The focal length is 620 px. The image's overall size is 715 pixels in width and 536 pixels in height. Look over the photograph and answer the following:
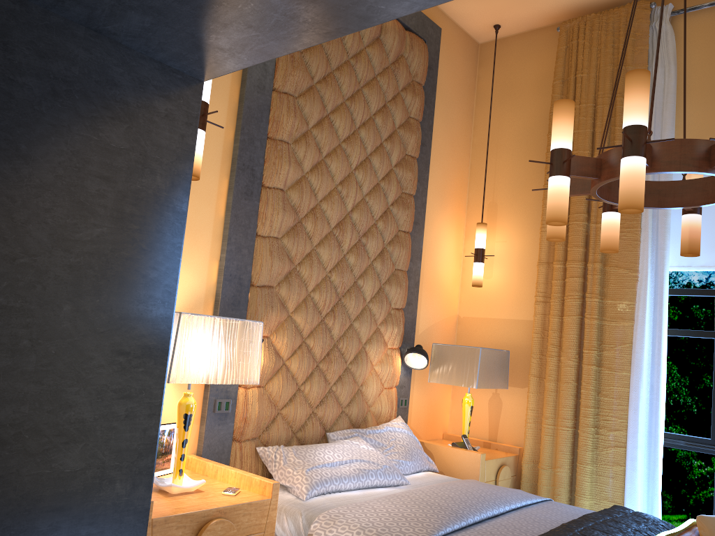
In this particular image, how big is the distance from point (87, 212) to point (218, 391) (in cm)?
195

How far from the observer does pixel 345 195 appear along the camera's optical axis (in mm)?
4132

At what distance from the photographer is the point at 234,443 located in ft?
11.4

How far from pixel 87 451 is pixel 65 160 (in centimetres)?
75

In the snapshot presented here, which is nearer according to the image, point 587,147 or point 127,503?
point 127,503

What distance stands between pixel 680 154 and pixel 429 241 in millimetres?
2764

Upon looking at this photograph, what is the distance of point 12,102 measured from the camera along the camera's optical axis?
4.79 ft

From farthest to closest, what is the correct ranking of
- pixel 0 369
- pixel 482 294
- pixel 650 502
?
pixel 482 294
pixel 650 502
pixel 0 369

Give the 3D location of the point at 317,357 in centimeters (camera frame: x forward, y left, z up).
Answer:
(395, 26, -49)

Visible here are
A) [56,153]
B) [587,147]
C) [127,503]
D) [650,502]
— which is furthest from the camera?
[587,147]

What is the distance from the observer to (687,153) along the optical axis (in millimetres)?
2378

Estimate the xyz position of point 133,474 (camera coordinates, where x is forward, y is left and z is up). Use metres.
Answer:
(1.70, 0.62, -0.53)

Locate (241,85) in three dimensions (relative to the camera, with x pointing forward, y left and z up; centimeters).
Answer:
(354, 67, 112)

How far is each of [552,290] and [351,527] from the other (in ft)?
8.51

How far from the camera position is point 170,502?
102 inches

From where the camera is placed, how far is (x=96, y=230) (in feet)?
5.31

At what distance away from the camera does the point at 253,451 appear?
3537 millimetres

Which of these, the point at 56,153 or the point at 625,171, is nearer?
the point at 56,153

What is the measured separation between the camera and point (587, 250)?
4620 mm

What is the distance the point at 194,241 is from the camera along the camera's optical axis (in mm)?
3323

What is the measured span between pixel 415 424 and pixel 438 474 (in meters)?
0.70

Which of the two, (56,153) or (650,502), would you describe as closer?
(56,153)

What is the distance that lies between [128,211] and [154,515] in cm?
133
